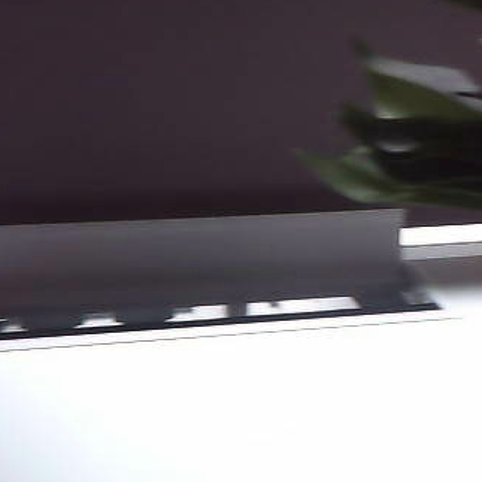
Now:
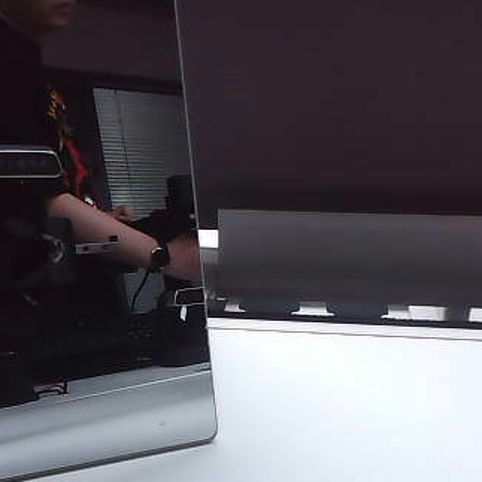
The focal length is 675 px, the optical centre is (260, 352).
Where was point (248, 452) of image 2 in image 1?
[1, 479]
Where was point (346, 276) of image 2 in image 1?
[113, 285]
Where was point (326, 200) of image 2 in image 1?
[82, 211]
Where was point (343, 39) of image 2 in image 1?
[73, 49]
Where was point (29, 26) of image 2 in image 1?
out of view
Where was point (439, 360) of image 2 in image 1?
[202, 357]
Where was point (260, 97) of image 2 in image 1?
out of view
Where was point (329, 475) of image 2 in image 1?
out of view
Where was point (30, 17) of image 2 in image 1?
out of view
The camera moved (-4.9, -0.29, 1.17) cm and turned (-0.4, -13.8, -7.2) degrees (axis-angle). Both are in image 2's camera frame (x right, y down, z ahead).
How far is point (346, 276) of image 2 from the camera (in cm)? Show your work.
In image 1: (113, 285)
Lens distortion: small
With the camera's turn undone = (113, 285) rotated by (0.4, 13.8, 7.2) degrees = (287, 274)
Disparity in x = 287 - 346 = -59 px
Pixels from centre = 287 - 260 = 27 px
Depth = (focal length · move right - pixels from centre · move ahead) / disparity = (675 · (-4.9) - 27 · 1.17) / (-59) = (-3307.5 - 31.59) / (-59) = -3339.09 / (-59) = 56.6 cm
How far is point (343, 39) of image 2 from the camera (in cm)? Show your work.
In image 1: (73, 49)
Lens distortion: small
With the camera's turn undone = (73, 49) rotated by (0.4, 13.8, 7.2) degrees = (278, 42)
Disparity in x = 278 - 343 = -65 px
Pixels from centre = 278 - 260 = 18 px
Depth = (focal length · move right - pixels from centre · move ahead) / disparity = (675 · (-4.9) - 18 · 1.17) / (-65) = (-3307.5 - 21.06) / (-65) = -3328.56 / (-65) = 51.2 cm
